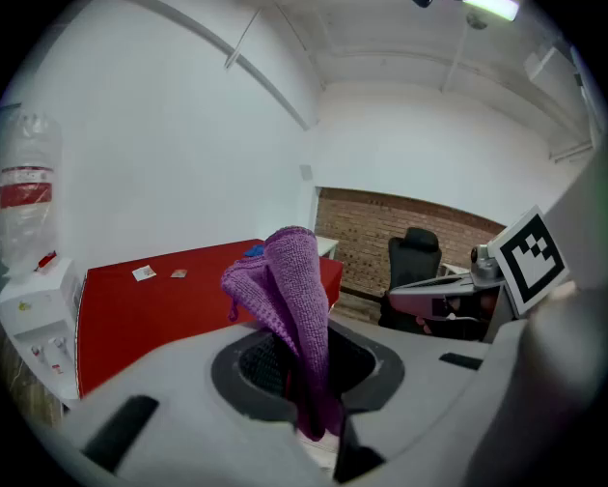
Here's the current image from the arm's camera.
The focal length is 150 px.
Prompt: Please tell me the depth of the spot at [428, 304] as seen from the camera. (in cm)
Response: 12.3

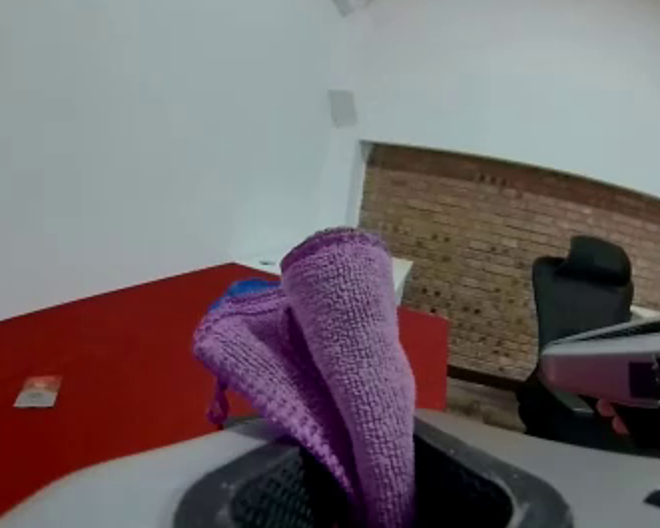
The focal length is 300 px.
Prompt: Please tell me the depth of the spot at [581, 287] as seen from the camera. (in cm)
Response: 102.5

